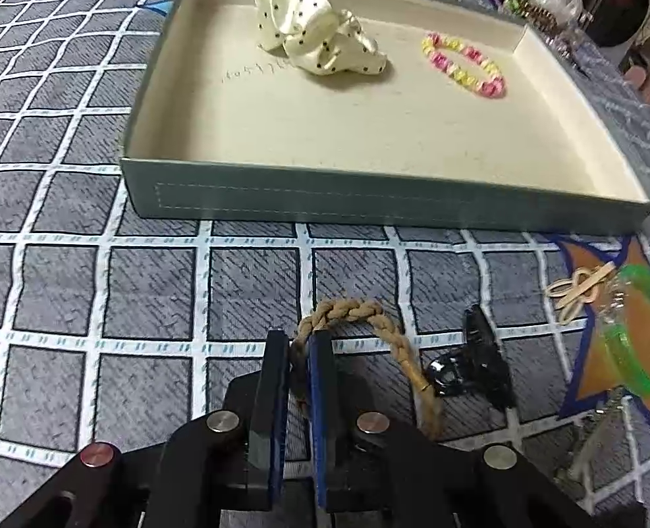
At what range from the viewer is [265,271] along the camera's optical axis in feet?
0.507

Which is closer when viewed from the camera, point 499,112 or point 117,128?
point 117,128

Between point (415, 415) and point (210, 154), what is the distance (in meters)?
0.142

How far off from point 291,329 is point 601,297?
0.560ft

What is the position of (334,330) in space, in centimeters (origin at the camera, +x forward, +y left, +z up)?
(15.0, -0.4, -2.5)

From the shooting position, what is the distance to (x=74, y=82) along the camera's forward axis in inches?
7.55

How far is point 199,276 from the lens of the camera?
14.8 cm

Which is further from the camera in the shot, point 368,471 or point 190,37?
point 190,37

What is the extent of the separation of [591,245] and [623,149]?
8.7cm

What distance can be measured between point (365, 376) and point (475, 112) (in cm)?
18.9

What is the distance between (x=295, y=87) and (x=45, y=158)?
0.140 m

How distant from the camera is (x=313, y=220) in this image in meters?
0.167

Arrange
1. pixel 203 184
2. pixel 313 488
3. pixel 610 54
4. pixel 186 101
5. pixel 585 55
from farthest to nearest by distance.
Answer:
pixel 610 54
pixel 585 55
pixel 186 101
pixel 203 184
pixel 313 488

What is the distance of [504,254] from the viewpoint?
0.183 metres

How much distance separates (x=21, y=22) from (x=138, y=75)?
0.165 m

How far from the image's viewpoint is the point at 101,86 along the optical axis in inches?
7.60

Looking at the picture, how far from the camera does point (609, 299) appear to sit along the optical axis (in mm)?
182

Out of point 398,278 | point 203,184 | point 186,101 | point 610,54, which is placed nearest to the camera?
point 203,184

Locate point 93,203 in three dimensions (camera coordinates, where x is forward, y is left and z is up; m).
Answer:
(0.154, 0.100, 0.025)

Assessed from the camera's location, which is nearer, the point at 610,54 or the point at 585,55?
the point at 585,55

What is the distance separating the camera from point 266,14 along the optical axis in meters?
0.213

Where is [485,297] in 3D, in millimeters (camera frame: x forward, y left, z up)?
(170, -71, -16)

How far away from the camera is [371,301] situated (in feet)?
0.519
